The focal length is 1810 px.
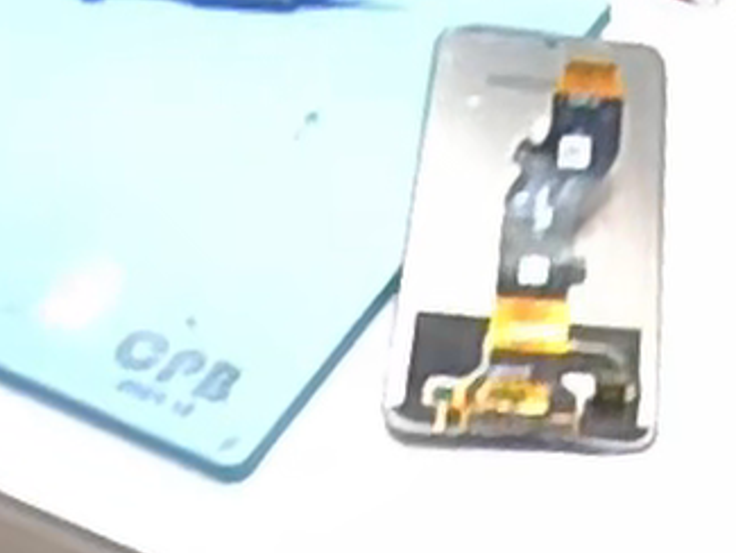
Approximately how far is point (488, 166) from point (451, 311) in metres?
0.056

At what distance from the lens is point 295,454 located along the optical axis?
47.3cm

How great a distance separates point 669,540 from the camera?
17.82 inches

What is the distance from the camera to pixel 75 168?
1.831 ft

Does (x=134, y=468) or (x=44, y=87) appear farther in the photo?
(x=44, y=87)

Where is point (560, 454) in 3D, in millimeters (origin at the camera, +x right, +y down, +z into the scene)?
(50, 47, 470)

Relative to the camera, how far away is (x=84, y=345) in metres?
0.501

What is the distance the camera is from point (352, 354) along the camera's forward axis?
49.0 cm

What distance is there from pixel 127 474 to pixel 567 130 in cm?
15.8

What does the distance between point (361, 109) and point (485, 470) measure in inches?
5.52

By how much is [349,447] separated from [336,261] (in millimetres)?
64

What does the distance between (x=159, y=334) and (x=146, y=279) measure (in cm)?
2.4

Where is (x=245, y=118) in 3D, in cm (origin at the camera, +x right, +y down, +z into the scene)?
(-3.8, -4.9, 56.3)

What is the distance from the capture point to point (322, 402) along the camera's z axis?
0.481 m

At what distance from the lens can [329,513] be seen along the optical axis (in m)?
0.462

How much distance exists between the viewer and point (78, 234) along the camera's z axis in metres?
0.535

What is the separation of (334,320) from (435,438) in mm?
48

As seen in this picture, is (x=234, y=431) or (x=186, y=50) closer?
(x=234, y=431)

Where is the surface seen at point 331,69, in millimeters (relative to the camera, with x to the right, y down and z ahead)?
(-11, -66, 574)

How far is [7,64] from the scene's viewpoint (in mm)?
594

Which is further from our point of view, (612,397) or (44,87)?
(44,87)
